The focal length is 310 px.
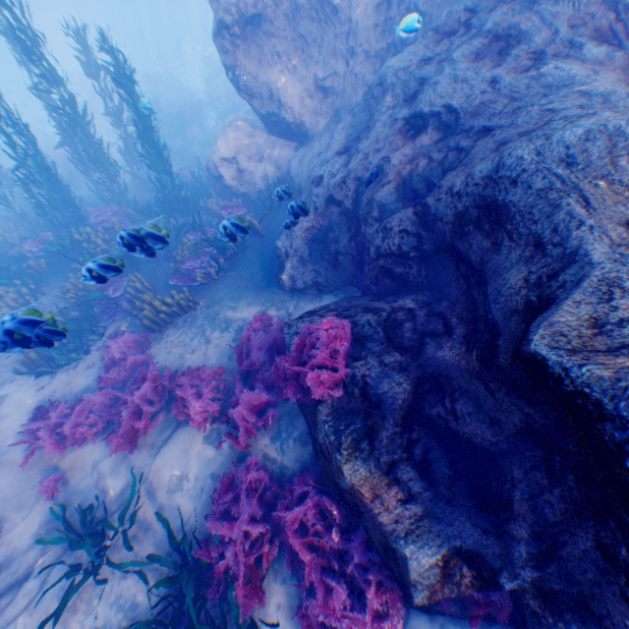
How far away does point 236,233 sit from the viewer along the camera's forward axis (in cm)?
661

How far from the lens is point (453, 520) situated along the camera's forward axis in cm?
358

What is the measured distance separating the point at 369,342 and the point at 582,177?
3.18m

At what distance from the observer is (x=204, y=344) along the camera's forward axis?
23.5ft

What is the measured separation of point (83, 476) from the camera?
596 cm

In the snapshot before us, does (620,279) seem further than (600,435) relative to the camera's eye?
Yes

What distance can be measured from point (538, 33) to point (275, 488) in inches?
349

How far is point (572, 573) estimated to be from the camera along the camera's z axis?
9.21 feet

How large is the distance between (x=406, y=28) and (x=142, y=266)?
30.1 feet

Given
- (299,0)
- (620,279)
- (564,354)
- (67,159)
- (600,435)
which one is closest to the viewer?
(600,435)

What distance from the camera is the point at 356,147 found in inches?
299

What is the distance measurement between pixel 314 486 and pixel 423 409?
1979 millimetres

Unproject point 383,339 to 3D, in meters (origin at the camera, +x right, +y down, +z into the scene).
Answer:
(1.08, 0.39, 4.91)

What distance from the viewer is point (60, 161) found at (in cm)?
2027

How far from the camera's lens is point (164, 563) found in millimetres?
4418

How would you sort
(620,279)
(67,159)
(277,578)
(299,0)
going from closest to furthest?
(620,279)
(277,578)
(299,0)
(67,159)

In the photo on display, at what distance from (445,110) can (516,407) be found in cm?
561

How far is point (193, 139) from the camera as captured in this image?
21.8 m

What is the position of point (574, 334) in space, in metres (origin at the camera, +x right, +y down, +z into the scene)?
(2.21, 0.17, 2.68)

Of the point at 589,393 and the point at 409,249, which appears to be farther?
the point at 409,249

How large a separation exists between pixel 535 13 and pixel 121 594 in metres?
11.7

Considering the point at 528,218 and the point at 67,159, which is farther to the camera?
the point at 67,159

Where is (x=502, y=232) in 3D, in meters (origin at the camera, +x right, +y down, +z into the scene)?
(2.29, -1.00, 3.82)
